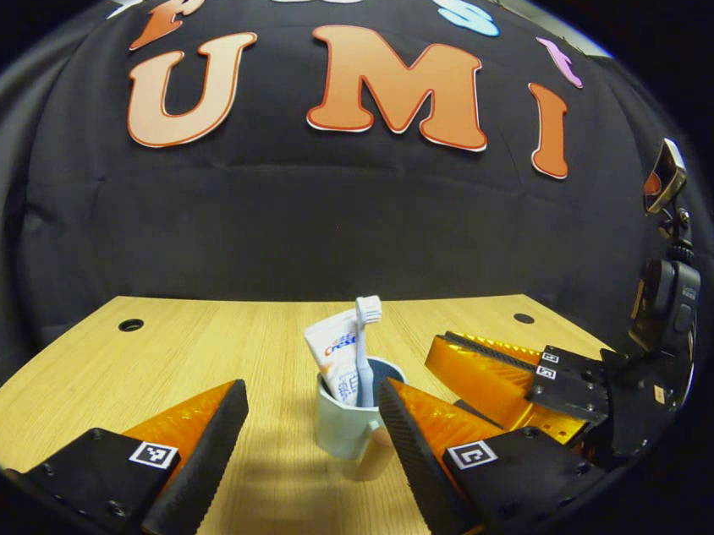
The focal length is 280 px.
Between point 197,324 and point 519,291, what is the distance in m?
0.829

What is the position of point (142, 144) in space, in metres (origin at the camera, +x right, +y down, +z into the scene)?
(-0.426, -0.301, 0.372)

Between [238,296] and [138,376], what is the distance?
0.312m

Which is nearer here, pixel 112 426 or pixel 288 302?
pixel 112 426

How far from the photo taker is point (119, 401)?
0.208m

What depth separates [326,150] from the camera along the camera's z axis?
0.468 m

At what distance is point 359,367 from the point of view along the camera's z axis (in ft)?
0.621

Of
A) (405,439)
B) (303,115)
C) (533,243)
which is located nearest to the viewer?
(405,439)

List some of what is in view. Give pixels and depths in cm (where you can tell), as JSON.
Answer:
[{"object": "tabletop", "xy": [196, 364], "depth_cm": 33.2}, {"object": "cup", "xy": [348, 428]}]

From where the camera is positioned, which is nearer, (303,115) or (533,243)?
(303,115)

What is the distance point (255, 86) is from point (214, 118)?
0.108 m

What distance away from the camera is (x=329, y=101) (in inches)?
16.68

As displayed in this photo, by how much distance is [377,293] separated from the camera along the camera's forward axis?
62.1 centimetres

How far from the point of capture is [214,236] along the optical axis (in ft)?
1.604

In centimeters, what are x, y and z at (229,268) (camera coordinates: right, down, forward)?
(-26.6, 0.1, 52.3)

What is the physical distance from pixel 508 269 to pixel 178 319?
2.650 feet

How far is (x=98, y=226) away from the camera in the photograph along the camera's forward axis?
0.403m

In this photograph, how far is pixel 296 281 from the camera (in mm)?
567
